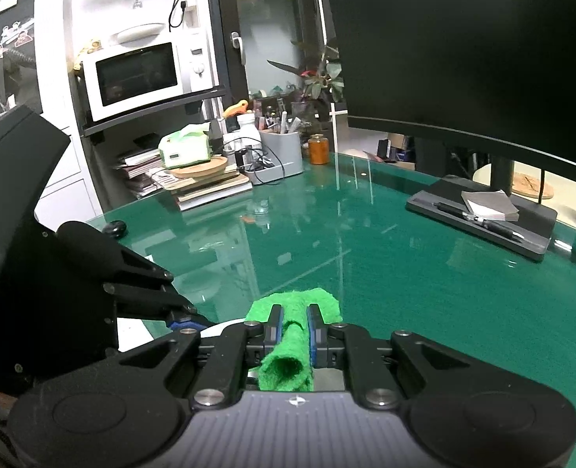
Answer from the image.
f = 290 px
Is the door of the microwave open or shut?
It is shut.
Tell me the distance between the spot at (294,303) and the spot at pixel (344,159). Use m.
0.593 m
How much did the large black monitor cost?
I can't tell the monitor's price from the photo.
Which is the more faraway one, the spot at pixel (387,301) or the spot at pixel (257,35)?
the spot at pixel (257,35)
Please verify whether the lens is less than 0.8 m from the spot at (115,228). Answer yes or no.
yes
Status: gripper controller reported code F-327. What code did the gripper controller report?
F-327
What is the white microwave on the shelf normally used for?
It is normally used for heating food and drinks.
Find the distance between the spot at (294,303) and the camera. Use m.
0.154 m
